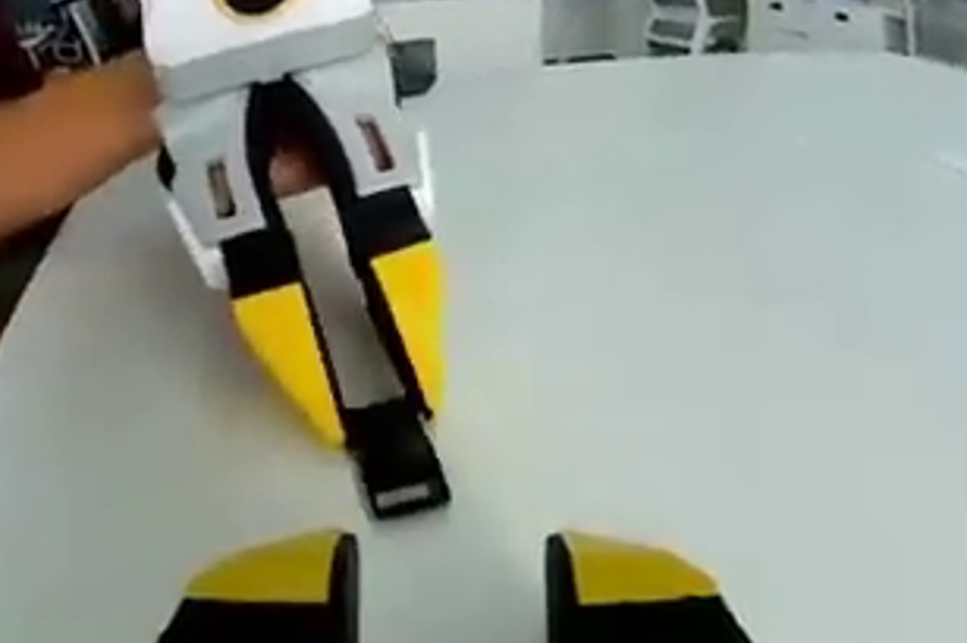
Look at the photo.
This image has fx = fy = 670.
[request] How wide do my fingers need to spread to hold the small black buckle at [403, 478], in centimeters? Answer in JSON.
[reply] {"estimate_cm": 2.1}
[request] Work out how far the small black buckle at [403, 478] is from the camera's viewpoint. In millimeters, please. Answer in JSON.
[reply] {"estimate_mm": 161}
